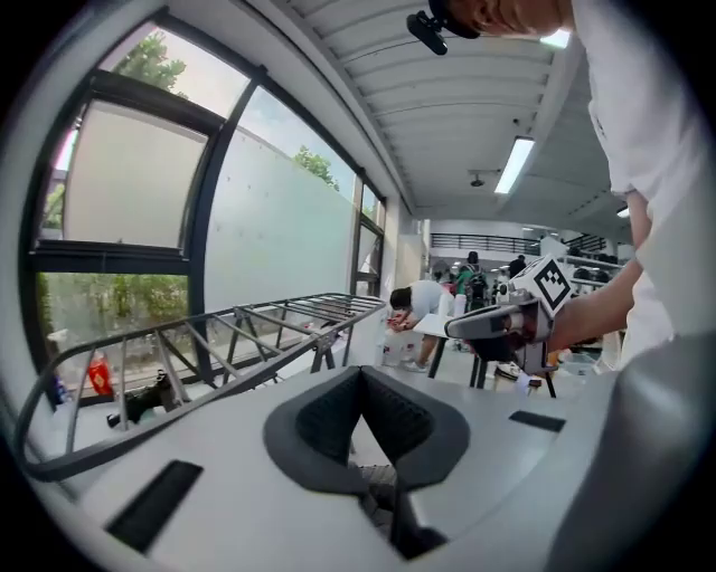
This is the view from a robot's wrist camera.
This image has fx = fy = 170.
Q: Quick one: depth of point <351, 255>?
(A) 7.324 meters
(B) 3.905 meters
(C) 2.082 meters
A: C
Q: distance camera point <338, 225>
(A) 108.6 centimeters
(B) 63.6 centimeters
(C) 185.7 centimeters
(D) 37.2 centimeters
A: C
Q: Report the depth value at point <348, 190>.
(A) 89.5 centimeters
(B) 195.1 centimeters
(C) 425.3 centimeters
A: B
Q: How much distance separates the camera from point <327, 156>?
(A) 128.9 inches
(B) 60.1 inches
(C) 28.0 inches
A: B
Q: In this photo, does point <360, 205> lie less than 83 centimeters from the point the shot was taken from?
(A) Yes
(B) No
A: B
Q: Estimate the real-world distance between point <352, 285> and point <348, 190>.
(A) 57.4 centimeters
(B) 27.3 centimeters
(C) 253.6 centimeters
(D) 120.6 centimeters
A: D
